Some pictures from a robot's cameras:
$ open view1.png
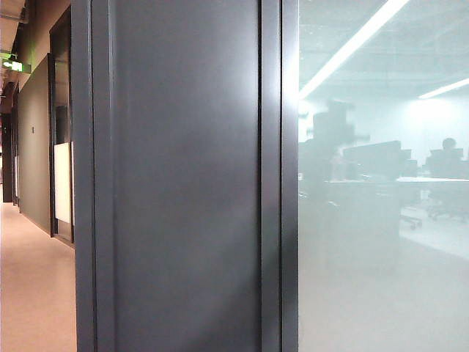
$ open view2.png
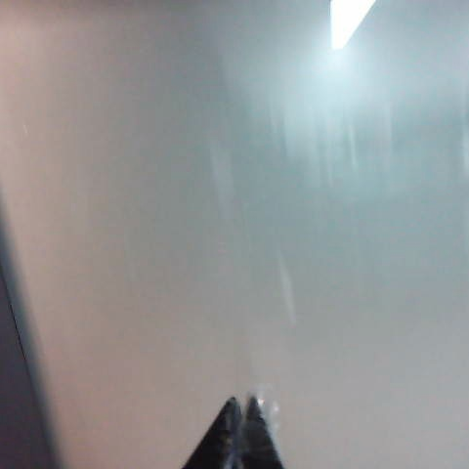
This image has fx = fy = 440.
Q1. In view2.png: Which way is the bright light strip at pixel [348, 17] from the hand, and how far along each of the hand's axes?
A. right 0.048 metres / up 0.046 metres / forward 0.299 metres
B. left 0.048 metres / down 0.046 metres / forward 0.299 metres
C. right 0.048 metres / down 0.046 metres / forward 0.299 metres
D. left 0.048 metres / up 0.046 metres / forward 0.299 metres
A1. A.

